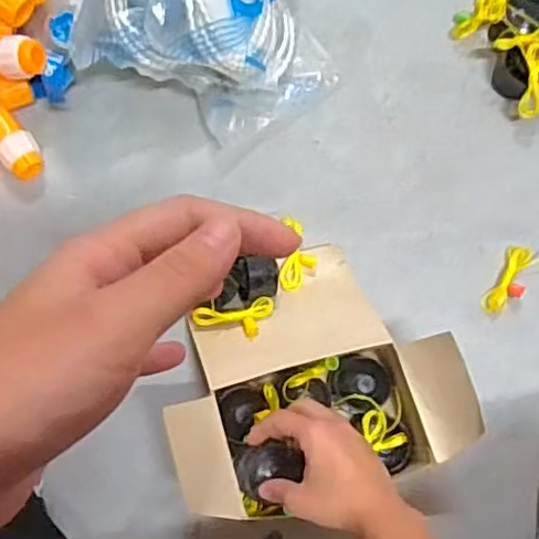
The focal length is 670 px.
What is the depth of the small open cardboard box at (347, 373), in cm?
55.6
